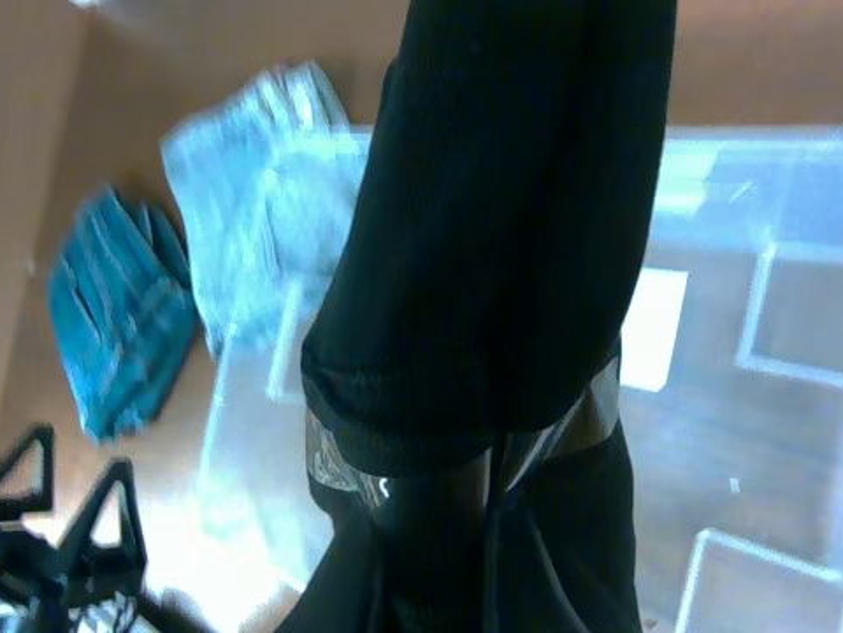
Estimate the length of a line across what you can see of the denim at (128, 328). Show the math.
Actual size ≈ 27.1 cm
Opposite edges: (96, 193), (150, 421)
Apparent size = √((150 - 96)² + (421 - 193)²) = 234 px
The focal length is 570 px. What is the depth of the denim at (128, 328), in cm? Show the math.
Distance = focal length × actual size / apparent size = 570 × 27.1 / 234 = 66.0 cm
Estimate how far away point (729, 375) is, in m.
0.34
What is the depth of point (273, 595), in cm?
51.2
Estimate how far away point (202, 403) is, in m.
0.60
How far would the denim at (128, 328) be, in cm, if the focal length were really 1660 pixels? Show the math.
Distance = focal length × actual size / apparent size = 1660 × 27.1 / 234 = 192.2 cm
